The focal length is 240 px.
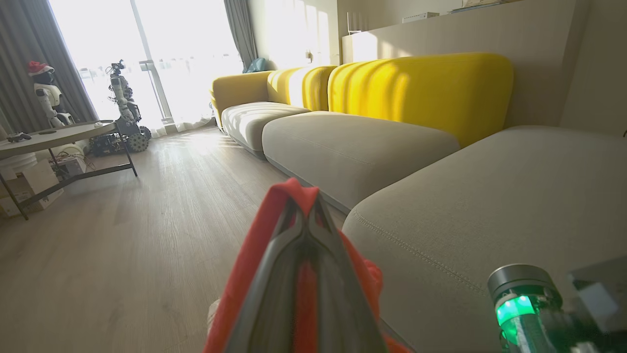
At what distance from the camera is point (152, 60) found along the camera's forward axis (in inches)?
126.09

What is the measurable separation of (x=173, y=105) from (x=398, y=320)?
388.3 centimetres

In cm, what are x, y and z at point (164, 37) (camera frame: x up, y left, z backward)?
(181.2, 202.8, -322.4)

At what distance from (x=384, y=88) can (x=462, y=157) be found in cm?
77.7

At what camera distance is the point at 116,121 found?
8.665ft

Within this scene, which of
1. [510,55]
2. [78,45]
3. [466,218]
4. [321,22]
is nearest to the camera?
[466,218]

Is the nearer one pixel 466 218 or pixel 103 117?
pixel 466 218

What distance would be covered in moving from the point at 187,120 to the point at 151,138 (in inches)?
25.16

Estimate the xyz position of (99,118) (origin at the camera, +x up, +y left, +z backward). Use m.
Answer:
(0.638, 2.684, -2.935)

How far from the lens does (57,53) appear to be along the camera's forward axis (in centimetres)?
254.6

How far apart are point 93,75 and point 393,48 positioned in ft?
11.695

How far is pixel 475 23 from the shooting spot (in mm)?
1214

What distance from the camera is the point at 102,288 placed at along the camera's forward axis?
907 millimetres

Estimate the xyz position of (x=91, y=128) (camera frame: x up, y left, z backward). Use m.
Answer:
(0.297, 1.590, -1.677)

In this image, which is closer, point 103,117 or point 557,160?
point 557,160

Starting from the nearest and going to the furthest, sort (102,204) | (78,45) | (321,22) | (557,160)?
(557,160) → (102,204) → (321,22) → (78,45)

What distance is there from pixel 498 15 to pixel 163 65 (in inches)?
148.21

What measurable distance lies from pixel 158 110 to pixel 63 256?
109.20 inches

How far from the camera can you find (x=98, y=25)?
2.835m

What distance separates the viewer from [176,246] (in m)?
1.107

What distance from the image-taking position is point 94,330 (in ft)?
2.433

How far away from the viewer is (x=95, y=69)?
2.899 meters

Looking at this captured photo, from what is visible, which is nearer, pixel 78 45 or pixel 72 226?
pixel 72 226
